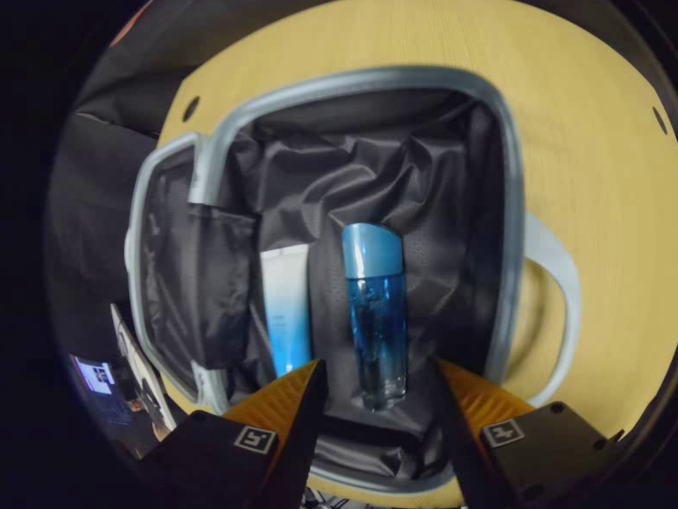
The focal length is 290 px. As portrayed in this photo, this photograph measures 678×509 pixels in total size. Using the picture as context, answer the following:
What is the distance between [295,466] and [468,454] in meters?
0.060

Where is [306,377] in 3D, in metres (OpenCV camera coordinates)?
(-0.018, 0.068, 0.128)

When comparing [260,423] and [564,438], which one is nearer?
[564,438]

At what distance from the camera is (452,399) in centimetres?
9.7

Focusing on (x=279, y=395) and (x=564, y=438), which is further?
(x=279, y=395)

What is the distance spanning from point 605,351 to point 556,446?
191 millimetres

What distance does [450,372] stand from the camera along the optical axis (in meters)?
0.119

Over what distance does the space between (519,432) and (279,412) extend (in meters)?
0.086

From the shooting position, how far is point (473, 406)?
0.086 metres

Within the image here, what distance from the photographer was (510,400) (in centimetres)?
8.4

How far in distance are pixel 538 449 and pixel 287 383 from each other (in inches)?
4.29

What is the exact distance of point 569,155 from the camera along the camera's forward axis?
0.164 metres

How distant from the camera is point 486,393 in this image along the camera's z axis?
3.68 inches

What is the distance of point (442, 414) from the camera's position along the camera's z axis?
0.331 feet

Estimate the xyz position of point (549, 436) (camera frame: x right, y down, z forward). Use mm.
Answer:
(63, 64, 51)

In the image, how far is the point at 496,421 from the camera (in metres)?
0.073
